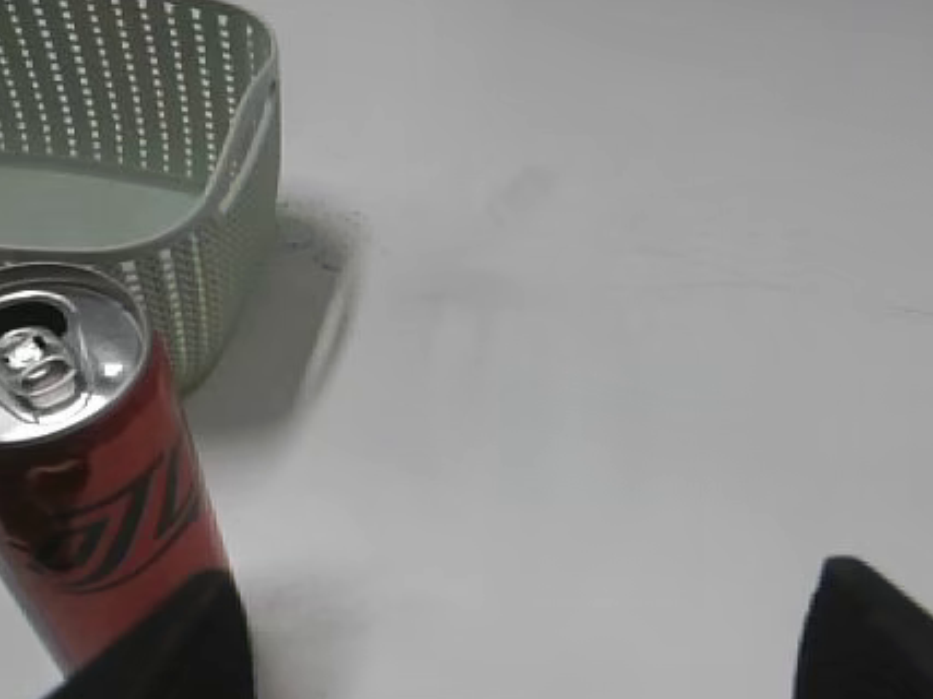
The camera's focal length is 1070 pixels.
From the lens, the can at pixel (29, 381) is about 21.3 centimetres away.
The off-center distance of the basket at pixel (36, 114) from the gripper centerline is 20.3 centimetres left.
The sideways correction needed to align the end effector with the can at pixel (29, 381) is 9.7 centimetres left.
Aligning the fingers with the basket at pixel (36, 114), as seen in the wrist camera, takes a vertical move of 0.5 centimetres up.
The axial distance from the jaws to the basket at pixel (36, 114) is 37.8 centimetres.
